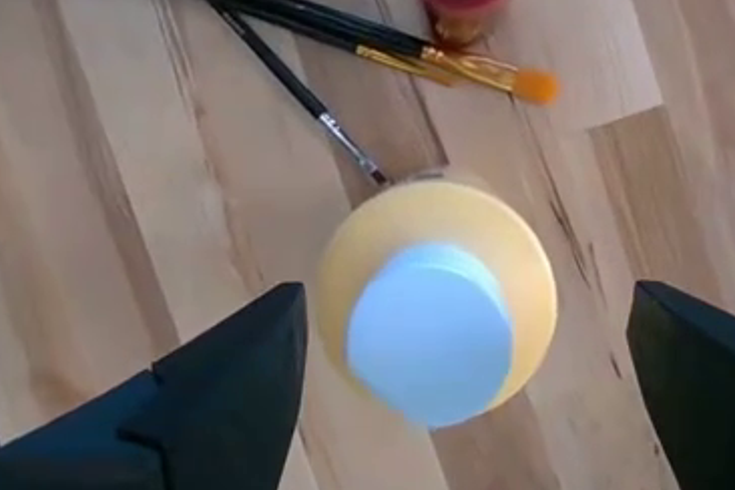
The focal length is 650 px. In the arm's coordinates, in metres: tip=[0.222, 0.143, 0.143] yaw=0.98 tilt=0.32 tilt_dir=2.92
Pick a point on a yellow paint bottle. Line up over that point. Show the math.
Yellow paint bottle: at (434, 304)
Spot straight below the gripper: (480, 305)
Error right in the image ≈ -0.007 m
Error up in the image ≈ 0.002 m
Image right, in the arm's axes = (cos(yaw), sin(yaw)) = (cos(0.98), sin(0.98)) = (0.557, 0.830)
Image up, in the arm's axes = (-sin(yaw), cos(yaw)) = (-0.830, 0.557)
Move = error right * image right + error up * image up = -0.007 * (0.557, 0.830) + 0.002 * (-0.830, 0.557) = (-0.006, -0.005) m
Goal = tip + move = (0.222, 0.143) + (-0.006, -0.005) = (0.216, 0.138) m
Distance to move = sqrt((-0.006)^2 + (-0.005)^2) = 0.008 m
Already lined up (within 0.02 m)? 0.008 < 0.02, so yes
